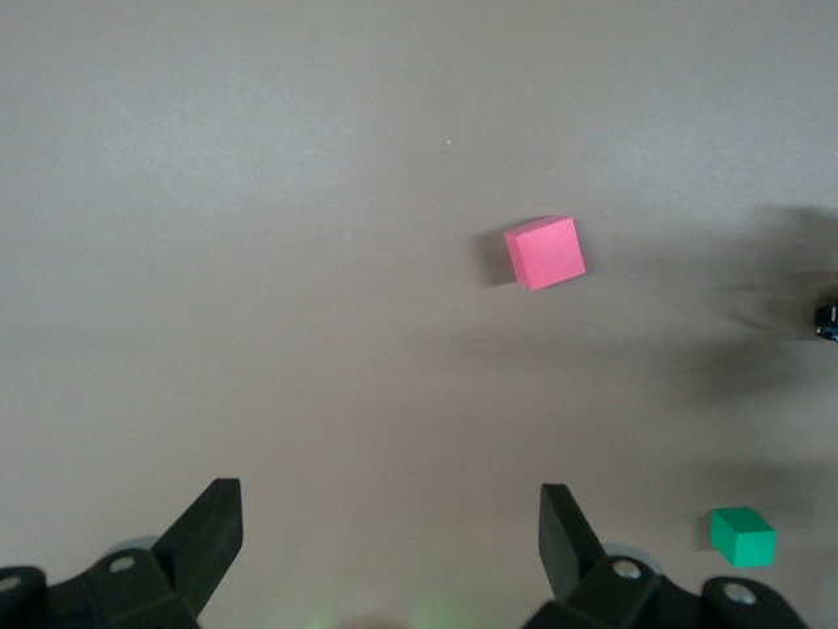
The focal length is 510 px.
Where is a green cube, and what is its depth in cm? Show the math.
Location: (743, 536)
Opposite edges: (743, 507), (743, 566)
Size in the image = 566 − 507 = 59 px
Real size ≈ 7.2 cm
Depth = focal length × real size ÷ size in the image = 510 × 7.2 ÷ 59 = 62.2 cm
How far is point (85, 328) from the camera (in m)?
0.57
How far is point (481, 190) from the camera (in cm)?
55.4
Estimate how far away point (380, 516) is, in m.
0.65
